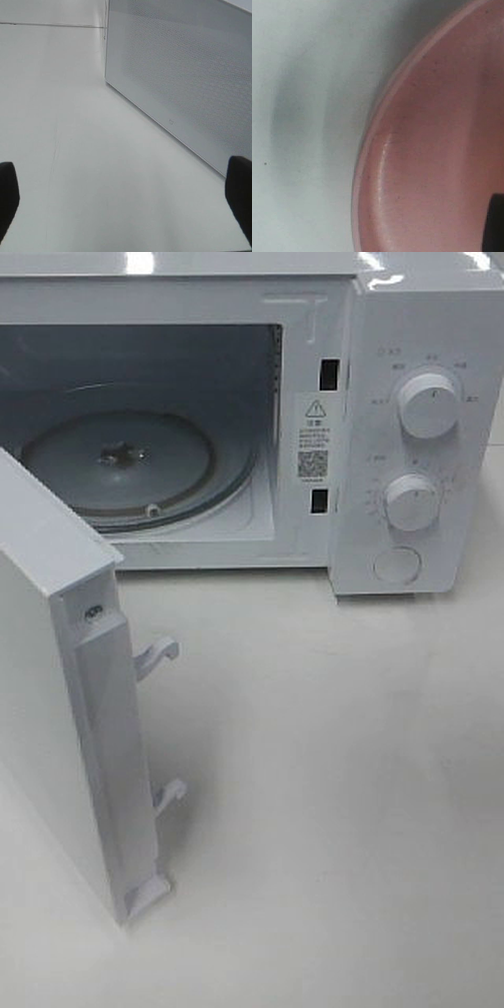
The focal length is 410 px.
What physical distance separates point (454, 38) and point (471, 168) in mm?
67

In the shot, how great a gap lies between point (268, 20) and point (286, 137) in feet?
0.183

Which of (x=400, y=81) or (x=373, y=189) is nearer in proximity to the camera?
(x=400, y=81)

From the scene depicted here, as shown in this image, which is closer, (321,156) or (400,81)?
(400,81)

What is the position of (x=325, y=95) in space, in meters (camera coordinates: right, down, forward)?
(-0.025, -0.015, 0.193)

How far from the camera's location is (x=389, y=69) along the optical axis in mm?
197

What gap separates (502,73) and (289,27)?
0.102m

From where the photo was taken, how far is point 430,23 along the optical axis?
0.196 m

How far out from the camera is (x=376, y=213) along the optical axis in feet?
0.672

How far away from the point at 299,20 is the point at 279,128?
52 mm

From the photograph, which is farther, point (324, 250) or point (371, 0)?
point (324, 250)

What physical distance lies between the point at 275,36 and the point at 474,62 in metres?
0.093

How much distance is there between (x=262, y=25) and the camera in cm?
18.0

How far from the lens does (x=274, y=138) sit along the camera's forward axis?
0.193m

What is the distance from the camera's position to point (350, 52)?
19.1 centimetres

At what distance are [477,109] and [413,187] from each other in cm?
4.9

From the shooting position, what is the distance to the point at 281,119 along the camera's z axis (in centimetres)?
19.2

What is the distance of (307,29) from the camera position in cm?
18.5

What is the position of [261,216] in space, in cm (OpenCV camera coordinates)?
(-5.8, 4.5, 20.1)

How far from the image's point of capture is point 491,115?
8.12 inches

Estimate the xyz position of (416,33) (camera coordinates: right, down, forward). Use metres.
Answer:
(0.018, -0.044, 0.196)
